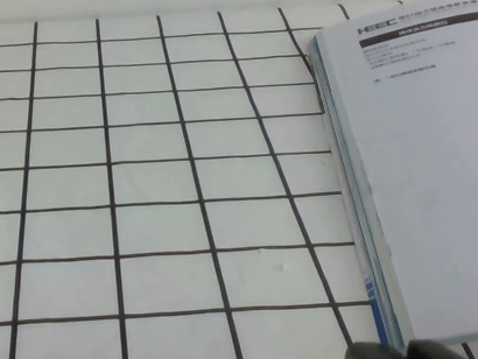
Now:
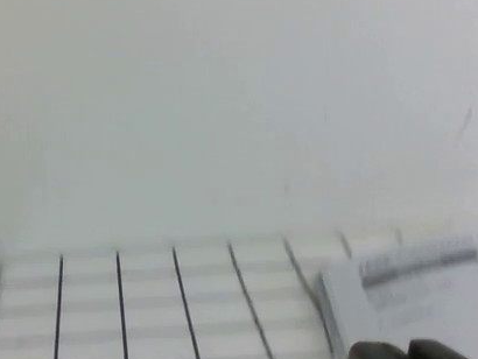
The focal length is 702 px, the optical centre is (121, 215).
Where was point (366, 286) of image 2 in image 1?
[364, 44]
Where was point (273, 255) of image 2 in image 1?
[266, 20]
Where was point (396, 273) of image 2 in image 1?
[397, 36]
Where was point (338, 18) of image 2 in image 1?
out of view
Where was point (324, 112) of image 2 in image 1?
out of view
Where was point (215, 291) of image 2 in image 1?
[202, 57]
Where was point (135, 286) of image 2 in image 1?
[116, 52]
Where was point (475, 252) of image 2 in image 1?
out of view
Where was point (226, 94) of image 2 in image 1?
out of view
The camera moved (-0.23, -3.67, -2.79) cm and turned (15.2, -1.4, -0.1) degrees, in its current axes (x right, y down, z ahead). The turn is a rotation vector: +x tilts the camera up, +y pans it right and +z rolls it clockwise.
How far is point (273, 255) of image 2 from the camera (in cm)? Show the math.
Same point in image 1: (266, 20)
Lens distortion: small
Corrected for the turn = (266, 20) rotated by (-15.2, 1.4, 0.1) degrees = (279, 211)
Shift in y = 211 - 255 = -44 px
Pixels from centre = 211 - 215 = -4 px
Depth = (focal length * move down - pixels from centre * move ahead) / shift = (702 * (-3.67) - (-4) * (-2.79)) / (-44) = (-2576.34 - 11.16) / (-44) = -2587.5 / (-44) = 58.8 cm
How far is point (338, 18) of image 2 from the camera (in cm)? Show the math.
Same point in image 1: out of view, so can't triangulate
Depth by eye ~ 53.4 cm
